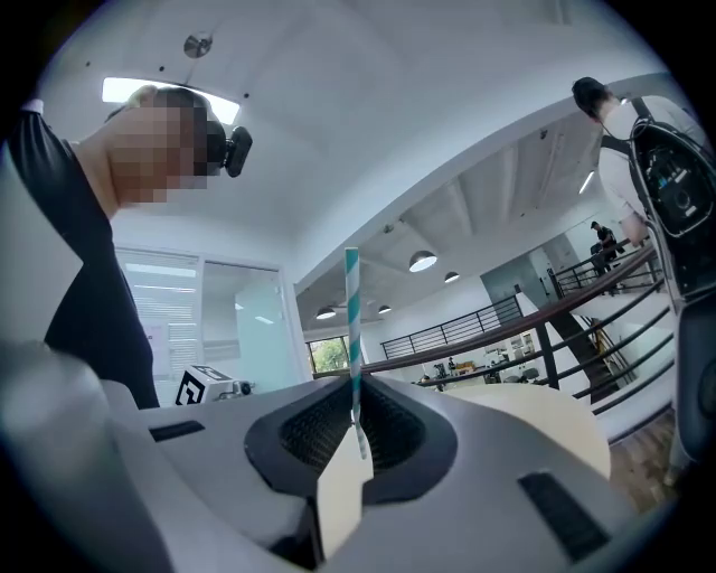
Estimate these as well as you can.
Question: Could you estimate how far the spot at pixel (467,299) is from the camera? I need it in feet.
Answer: Roughly 17.8 ft.

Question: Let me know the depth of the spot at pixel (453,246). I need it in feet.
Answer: Roughly 18.2 ft.

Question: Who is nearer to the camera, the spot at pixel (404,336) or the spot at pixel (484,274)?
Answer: The spot at pixel (484,274).

